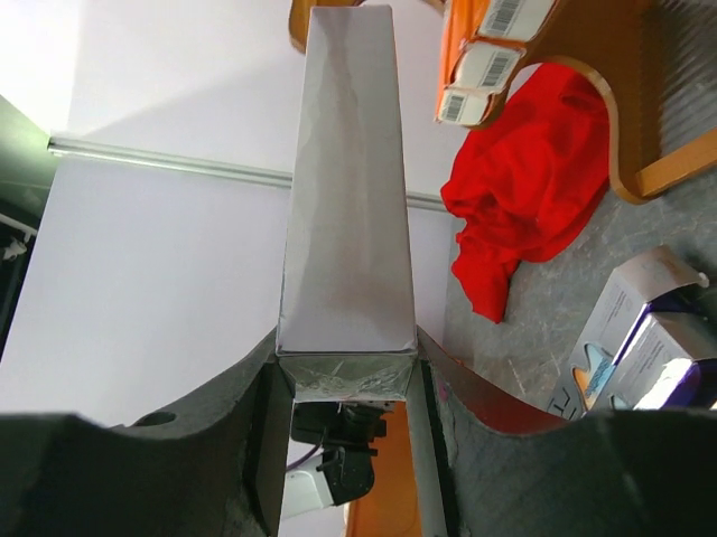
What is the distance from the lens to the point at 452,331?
0.86 m

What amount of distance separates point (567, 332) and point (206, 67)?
62.9 cm

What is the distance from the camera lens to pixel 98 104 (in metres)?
0.82

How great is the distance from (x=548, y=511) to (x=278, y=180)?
1.03 metres

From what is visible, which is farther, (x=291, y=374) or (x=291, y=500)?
(x=291, y=500)

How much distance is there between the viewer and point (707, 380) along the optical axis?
0.811ft

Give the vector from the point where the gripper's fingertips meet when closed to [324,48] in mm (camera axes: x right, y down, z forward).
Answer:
(-11, -111, 28)

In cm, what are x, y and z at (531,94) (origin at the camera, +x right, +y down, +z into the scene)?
(21.6, -21.6, 53.6)

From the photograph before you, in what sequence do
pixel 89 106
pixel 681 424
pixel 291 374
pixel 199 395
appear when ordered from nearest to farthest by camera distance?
1. pixel 681 424
2. pixel 199 395
3. pixel 291 374
4. pixel 89 106

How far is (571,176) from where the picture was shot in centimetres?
43.7

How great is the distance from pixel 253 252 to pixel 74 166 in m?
0.46

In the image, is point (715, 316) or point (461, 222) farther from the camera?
point (461, 222)

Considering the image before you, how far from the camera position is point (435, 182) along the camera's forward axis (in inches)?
38.46

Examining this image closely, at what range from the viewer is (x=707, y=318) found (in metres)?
0.28

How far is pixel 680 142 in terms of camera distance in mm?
325

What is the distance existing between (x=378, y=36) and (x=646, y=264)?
0.25m

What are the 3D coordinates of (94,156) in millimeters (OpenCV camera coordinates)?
(-597, -259, 988)

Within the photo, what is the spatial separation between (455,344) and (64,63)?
823mm

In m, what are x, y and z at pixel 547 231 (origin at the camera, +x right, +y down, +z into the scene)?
(0.212, -0.043, 0.484)

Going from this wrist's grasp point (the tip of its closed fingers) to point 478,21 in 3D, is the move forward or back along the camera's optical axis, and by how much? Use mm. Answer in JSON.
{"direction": "forward", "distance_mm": 74}

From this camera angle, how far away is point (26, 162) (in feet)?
5.19

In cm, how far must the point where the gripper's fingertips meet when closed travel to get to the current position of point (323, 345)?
3.7

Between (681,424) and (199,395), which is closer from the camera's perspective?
(681,424)

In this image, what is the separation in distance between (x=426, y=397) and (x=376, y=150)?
0.09m

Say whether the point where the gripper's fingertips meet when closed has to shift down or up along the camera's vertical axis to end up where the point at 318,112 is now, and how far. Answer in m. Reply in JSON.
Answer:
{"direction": "up", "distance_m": 0.077}

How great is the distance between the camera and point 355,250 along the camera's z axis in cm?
12.7

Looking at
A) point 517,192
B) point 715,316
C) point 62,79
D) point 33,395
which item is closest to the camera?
point 715,316
